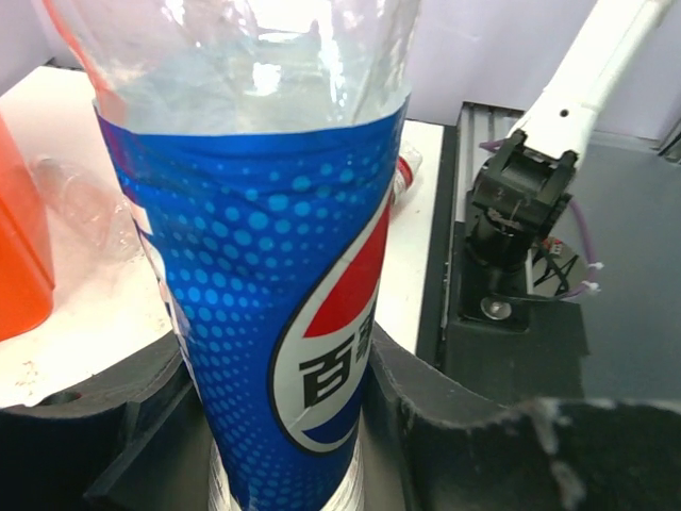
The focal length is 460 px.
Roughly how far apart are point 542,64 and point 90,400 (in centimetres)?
74.7

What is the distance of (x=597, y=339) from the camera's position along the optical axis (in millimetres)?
482

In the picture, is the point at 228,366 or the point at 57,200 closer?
the point at 228,366

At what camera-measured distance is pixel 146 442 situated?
64 mm

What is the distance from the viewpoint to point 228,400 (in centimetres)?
8.2

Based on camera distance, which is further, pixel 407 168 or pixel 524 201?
pixel 407 168

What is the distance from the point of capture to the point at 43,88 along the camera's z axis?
2.342 ft

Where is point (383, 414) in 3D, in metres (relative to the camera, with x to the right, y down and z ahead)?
(0.007, 0.026, 0.076)

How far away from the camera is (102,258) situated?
1.647 ft

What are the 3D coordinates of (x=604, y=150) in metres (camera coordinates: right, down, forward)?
(0.381, -0.151, 0.696)

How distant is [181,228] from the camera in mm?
63

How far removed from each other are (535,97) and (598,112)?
1.097 feet

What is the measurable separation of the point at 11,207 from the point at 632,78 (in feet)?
2.537

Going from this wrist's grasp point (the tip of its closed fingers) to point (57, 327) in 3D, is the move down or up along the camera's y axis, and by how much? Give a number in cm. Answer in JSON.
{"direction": "down", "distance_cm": 5.4}

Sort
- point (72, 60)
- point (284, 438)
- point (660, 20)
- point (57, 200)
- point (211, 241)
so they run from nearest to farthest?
point (211, 241), point (284, 438), point (660, 20), point (57, 200), point (72, 60)

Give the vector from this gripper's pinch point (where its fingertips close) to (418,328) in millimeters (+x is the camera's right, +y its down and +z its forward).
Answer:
(96, 55, 328)

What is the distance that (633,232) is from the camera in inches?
23.19

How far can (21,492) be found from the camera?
0.041 m

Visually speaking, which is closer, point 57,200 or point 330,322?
point 330,322

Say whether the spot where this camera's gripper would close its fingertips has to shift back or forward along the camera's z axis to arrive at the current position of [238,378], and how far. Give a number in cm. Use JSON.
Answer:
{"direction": "back", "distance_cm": 7.0}

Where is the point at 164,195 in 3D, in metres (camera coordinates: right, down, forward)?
(-0.024, -0.008, 0.060)

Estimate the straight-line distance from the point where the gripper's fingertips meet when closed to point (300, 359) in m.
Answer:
0.072

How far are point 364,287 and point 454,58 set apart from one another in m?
0.695

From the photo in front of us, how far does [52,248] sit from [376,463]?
21.42 inches

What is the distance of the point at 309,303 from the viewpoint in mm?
71

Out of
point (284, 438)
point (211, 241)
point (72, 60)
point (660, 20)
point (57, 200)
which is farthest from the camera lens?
point (72, 60)

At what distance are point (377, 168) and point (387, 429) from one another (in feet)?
0.129
